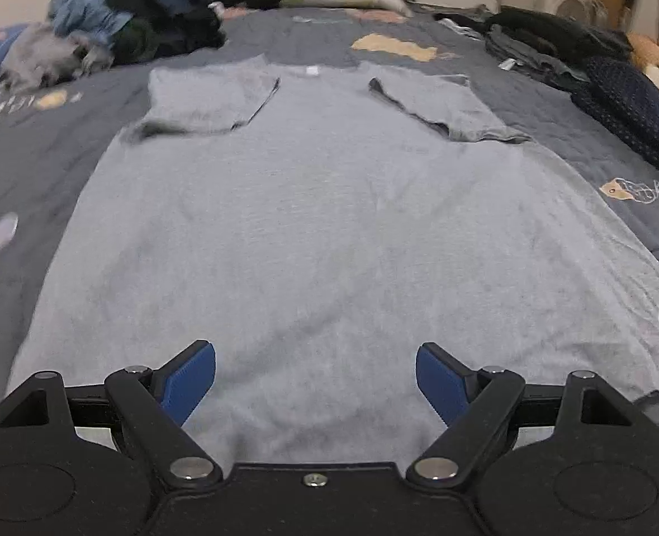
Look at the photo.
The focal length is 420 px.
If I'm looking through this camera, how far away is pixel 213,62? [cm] 65.3 centimetres
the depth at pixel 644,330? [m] 0.241 metres
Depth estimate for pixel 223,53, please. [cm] 70.8 centimetres
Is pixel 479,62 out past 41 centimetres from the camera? Yes
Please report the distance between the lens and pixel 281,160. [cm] 37.1 centimetres
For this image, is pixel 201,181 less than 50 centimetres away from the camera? Yes
